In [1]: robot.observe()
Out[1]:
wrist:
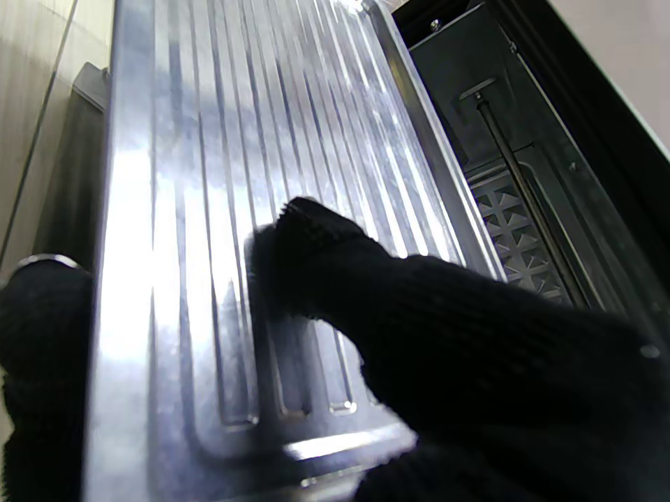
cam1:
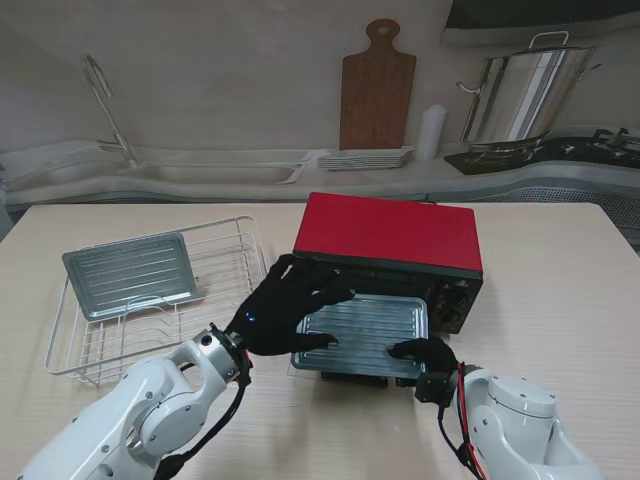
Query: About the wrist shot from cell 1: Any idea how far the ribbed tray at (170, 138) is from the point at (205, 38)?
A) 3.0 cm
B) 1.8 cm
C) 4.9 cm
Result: C)
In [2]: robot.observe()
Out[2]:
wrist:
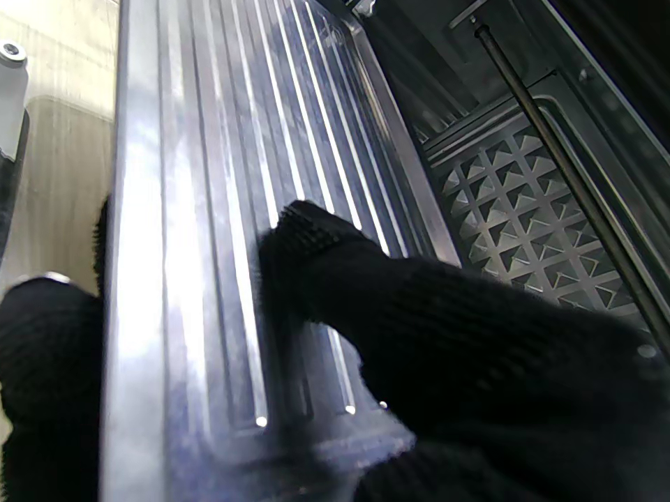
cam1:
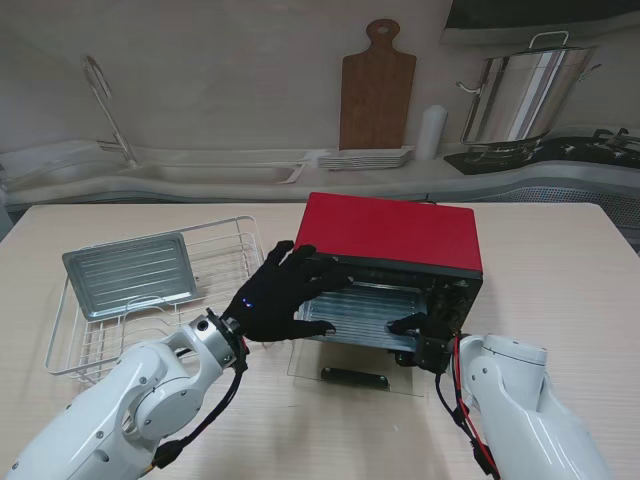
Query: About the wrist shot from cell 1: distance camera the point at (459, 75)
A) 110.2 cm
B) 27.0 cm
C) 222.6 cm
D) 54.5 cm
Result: B)
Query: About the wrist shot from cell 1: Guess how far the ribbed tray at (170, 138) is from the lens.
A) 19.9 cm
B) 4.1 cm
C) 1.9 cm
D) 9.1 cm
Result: D)
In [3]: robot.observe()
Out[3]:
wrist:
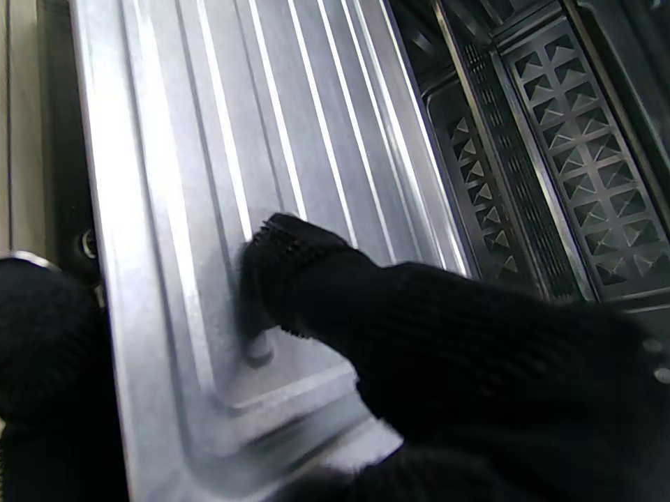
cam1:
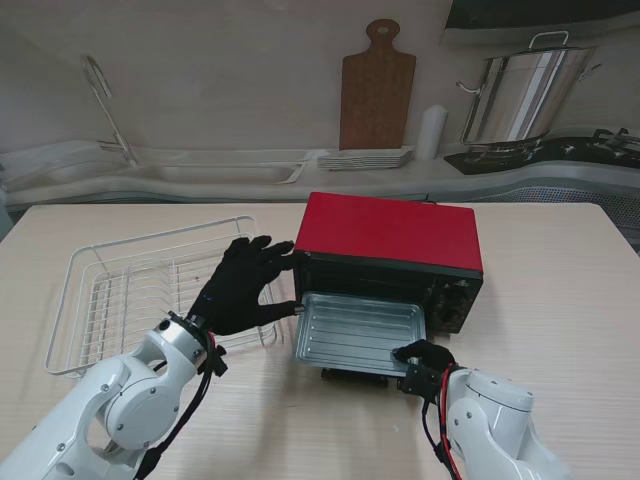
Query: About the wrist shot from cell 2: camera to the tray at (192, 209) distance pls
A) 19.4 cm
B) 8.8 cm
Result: B)
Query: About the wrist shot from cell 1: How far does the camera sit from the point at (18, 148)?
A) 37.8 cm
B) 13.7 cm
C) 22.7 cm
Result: B)
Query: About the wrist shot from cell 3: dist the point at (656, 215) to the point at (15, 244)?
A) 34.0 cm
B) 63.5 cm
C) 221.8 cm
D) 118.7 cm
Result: A)
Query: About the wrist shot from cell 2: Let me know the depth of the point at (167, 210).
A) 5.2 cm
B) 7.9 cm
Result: B)
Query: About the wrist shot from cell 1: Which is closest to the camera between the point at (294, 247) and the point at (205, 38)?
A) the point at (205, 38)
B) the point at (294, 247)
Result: B)
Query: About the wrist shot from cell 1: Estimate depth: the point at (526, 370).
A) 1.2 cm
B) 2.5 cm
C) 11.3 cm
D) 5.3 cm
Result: D)
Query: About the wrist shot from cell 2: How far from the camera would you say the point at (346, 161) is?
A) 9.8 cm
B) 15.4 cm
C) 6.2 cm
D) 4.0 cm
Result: B)
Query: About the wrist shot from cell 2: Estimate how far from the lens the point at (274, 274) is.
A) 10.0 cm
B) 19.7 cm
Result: A)
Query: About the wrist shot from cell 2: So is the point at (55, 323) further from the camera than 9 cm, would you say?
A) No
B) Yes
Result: A)
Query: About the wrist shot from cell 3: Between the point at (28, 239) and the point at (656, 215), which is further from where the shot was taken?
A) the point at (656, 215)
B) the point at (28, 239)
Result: A)
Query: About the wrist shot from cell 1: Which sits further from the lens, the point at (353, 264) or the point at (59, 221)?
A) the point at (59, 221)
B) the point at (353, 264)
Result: A)
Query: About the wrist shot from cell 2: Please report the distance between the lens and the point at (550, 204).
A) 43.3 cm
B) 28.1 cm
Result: B)
